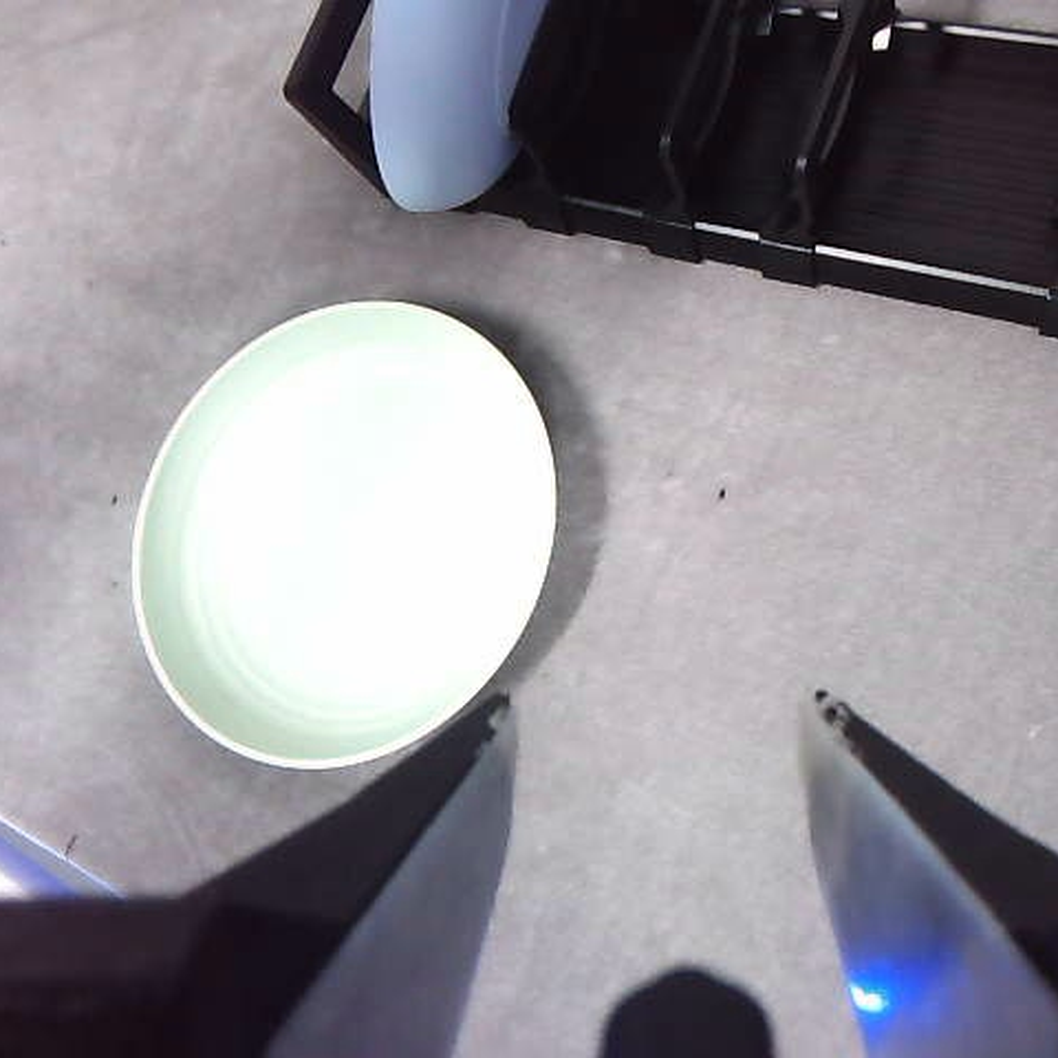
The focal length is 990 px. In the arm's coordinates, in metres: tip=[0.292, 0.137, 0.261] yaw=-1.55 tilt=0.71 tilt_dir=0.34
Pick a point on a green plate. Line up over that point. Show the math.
Green plate: pixel (344, 532)
Spot straight below the gripper: (844, 792)
Gap right in the image ≈ -0.217 m
Gap up in the image ≈ 0.113 m
Image right, in the arm's axes = (cos(yaw), sin(yaw)) = (cos(-1.55), sin(-1.55)) = (0.021, -1.000)
Image up, in the arm's axes = (-sin(yaw), cos(yaw)) = (1.000, 0.021)
Move = gap right * image right + gap up * image up = -0.217 * (0.021, -1.000) + 0.113 * (1.000, 0.021) = (0.108, 0.219) m
Target = tip + move = (0.292, 0.137) + (0.108, 0.219) = (0.400, 0.356) m
Distance to move = sqrt(0.108^2 + 0.219^2) = 0.244 m
Lined up to begin with (within 0.02 m)? 0.244 >= 0.02, so no
